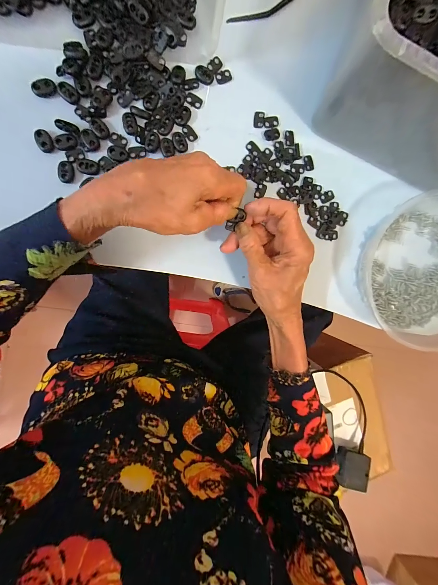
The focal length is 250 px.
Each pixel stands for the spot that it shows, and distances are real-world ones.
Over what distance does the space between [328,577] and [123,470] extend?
0.652ft

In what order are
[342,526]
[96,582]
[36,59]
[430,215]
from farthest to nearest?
[430,215] > [342,526] > [36,59] > [96,582]

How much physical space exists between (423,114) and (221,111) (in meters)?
0.23

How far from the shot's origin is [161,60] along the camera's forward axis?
9.82 inches

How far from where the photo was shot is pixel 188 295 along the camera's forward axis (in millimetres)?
986

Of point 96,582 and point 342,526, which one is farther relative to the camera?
point 342,526

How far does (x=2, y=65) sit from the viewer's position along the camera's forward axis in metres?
0.23

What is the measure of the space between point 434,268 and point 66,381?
20.74 inches

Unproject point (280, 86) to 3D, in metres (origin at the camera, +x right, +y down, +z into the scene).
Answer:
(0.072, -0.239, 0.279)

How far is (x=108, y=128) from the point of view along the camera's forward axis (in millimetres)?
255

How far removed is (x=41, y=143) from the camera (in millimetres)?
242

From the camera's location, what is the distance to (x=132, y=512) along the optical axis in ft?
0.60

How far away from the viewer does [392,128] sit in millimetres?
286

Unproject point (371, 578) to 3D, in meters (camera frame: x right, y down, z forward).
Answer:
(0.782, 1.463, 1.323)

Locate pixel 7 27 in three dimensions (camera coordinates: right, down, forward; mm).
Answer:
(-201, -251, 225)

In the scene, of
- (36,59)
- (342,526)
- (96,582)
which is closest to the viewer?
(96,582)

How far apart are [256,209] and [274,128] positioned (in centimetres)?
12.9

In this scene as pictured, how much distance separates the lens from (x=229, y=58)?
10.58 inches

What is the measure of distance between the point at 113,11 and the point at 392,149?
336mm

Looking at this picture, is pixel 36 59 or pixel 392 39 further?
pixel 36 59

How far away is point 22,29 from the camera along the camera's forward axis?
0.750 feet

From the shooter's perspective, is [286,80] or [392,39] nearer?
[392,39]

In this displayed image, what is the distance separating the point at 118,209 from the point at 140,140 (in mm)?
136
